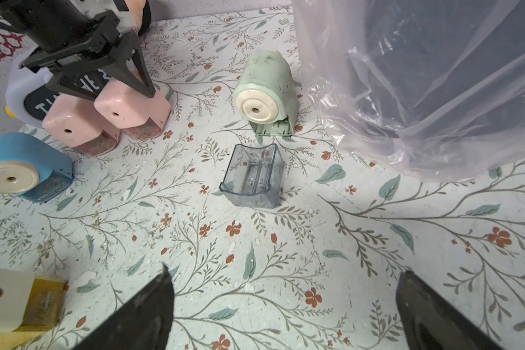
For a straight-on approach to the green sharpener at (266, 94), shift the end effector 2.3 cm to the left and 3.2 cm up.
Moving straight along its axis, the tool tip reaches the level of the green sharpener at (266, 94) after 18.1 cm.
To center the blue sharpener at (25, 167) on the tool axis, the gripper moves 34.8 cm to the left and 6.4 cm down.
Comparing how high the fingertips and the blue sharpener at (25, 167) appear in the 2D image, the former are lower.
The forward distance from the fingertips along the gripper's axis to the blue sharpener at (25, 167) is 20.4 cm.
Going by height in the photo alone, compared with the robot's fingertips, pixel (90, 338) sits lower.
